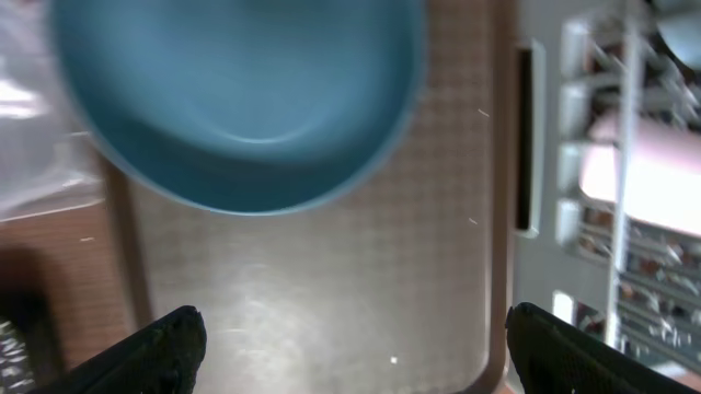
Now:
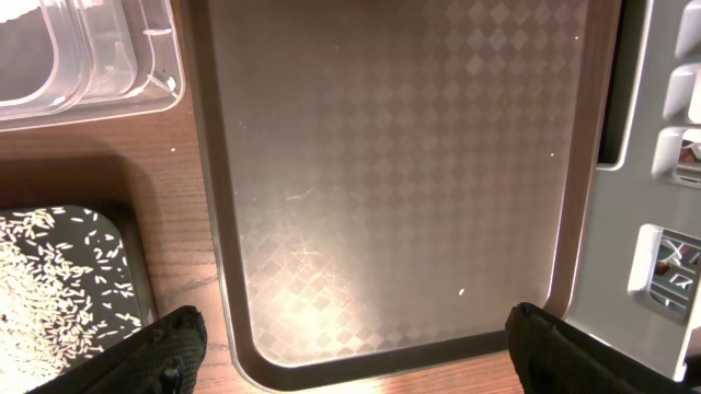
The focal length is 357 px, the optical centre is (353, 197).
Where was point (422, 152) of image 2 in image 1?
[339, 227]
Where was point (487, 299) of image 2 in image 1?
[422, 365]
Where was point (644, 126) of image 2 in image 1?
[549, 197]
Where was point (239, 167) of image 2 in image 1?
[154, 252]
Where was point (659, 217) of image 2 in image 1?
[568, 285]
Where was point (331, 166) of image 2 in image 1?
[247, 246]
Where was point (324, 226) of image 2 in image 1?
[245, 303]
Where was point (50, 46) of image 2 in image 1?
out of view
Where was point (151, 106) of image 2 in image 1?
[62, 200]
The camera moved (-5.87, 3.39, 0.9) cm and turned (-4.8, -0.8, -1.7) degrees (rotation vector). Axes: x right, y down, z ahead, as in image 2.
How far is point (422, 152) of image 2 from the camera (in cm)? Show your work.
Same point in image 1: (339, 227)
Lens distortion: small
Corrected for the turn = (339, 227) rotated by (4.8, 0.8, 1.7) degrees = (344, 197)
Parallax in x = 344 - 422 = -78 px
Pixels from centre = 344 - 353 = -9 px
Depth = (focal length × move right - pixels from centre × move ahead) / parallax = (357 × (-5.87) - (-9) × 0.9) / (-78) = (-2095.59 - (-8.1)) / (-78) = -2087.49 / (-78) = 26.8 cm
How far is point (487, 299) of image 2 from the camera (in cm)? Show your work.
Same point in image 1: (422, 365)
Lens distortion: small
Corrected for the turn = (422, 365) rotated by (4.8, 0.8, 1.7) degrees = (420, 332)
Parallax in x = 420 - 487 = -67 px
Pixels from centre = 420 - 353 = 67 px
Depth = (focal length × move right - pixels from centre × move ahead) / parallax = (357 × (-5.87) - 67 × 0.9) / (-67) = (-2095.59 - 60.3) / (-67) = -2155.89 / (-67) = 32.2 cm
